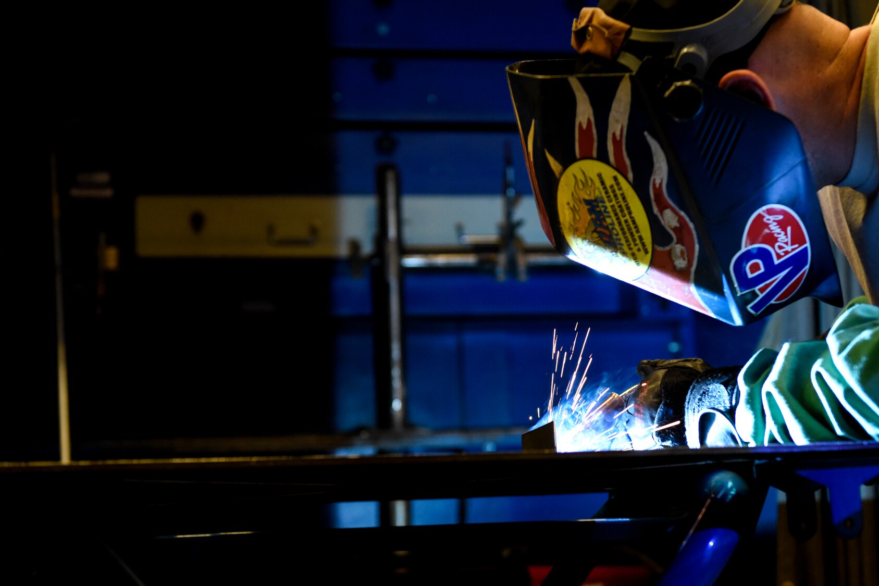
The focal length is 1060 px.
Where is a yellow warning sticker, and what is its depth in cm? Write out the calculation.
Position in the image: (603, 220)
Endpoints: (573, 163), (635, 278)
Size in the image = √((635 - 573)² + (278 - 163)²) = 131 px
Physical size ≈ 17.3 cm
Depth = focal length × physical size / size in the image = 1060 × 17.3 / 131 = 140.0 cm
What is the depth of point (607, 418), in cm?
158.8
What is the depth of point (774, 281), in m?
1.35
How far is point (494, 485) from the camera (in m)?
1.17
